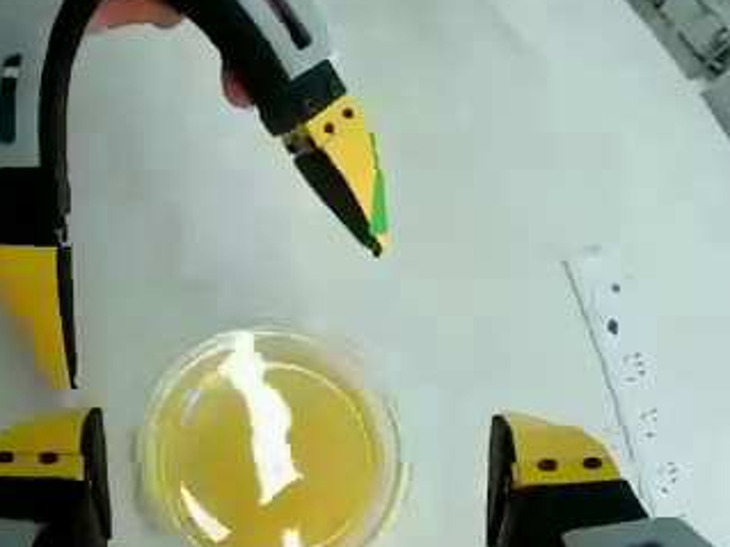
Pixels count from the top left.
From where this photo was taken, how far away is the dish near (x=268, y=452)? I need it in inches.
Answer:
7.4 in.
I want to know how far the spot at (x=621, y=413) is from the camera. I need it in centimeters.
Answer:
26.8 cm.
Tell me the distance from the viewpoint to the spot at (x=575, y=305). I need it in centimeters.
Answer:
29.4 cm.
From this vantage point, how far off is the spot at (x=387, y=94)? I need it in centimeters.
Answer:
31.8 cm.
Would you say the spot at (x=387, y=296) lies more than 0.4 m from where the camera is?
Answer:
No.
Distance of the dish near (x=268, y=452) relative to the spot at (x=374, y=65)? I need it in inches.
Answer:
10.6 in.
